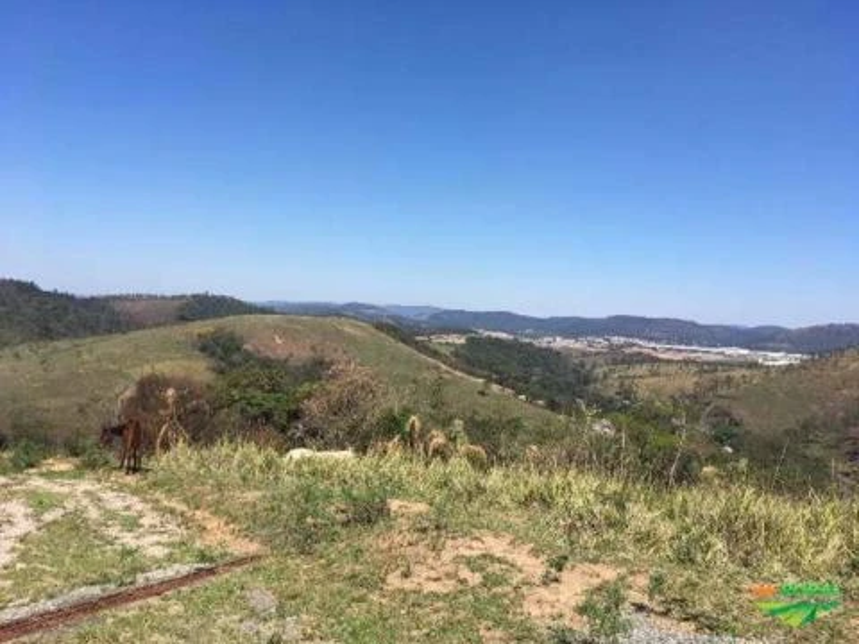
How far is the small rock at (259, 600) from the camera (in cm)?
800.4
